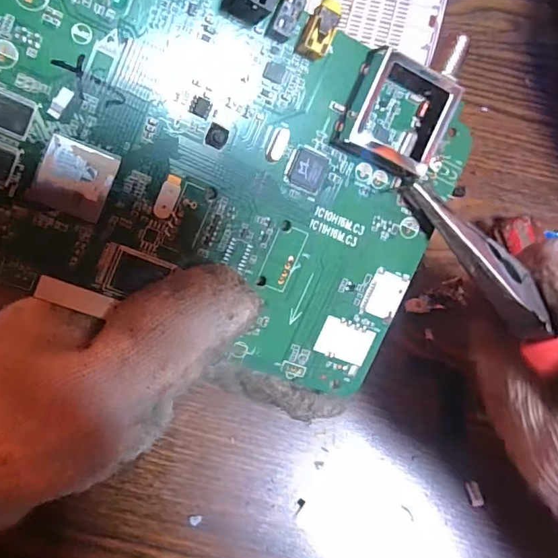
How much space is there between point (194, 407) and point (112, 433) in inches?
4.53

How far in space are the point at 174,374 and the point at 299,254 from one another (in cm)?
5.4

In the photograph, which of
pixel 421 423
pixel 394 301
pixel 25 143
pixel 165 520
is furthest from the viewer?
pixel 421 423

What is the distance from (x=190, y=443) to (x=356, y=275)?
0.135m

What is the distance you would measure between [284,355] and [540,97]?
0.265 m

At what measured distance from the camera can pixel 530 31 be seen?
328 mm

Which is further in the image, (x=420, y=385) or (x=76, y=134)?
(x=420, y=385)

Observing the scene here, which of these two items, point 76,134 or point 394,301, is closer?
point 76,134

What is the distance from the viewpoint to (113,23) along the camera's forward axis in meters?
0.116

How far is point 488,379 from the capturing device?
19.4 cm

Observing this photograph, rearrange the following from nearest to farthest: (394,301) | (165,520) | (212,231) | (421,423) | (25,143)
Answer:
(25,143), (212,231), (394,301), (165,520), (421,423)

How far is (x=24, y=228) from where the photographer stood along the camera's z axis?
122mm

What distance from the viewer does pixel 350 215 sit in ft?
0.512

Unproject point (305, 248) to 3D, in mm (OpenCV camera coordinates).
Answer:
(8, -10, 153)

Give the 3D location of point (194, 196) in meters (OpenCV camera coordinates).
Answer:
(-0.025, -0.024, 0.136)

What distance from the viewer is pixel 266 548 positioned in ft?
0.778

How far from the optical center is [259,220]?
0.478 ft

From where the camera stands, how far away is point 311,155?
14.5 centimetres

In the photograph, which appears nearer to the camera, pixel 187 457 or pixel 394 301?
pixel 394 301

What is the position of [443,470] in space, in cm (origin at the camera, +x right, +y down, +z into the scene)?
(7.9, 9.3, 25.8)

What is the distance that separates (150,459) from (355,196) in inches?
6.62

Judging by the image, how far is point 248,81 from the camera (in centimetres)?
13.3

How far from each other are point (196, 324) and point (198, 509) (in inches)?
5.76
